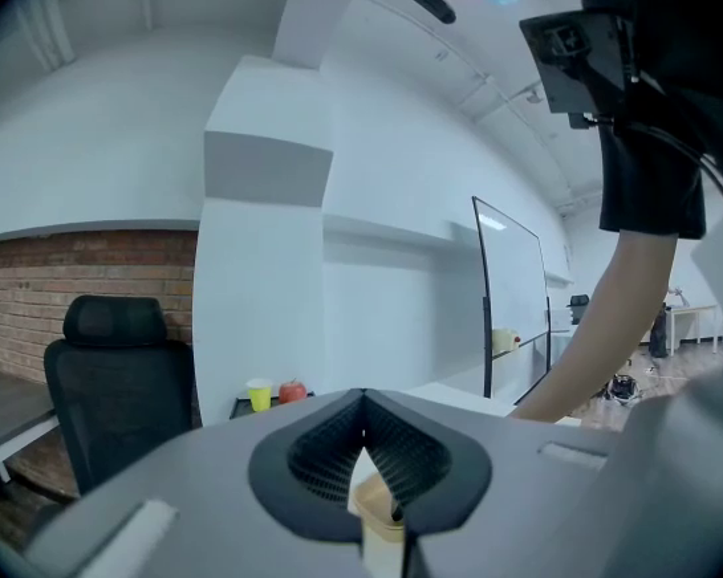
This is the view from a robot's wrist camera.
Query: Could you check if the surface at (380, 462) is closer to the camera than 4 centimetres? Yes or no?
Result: no
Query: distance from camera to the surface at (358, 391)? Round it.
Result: 10 centimetres
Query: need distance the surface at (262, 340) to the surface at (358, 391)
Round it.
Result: 56 centimetres
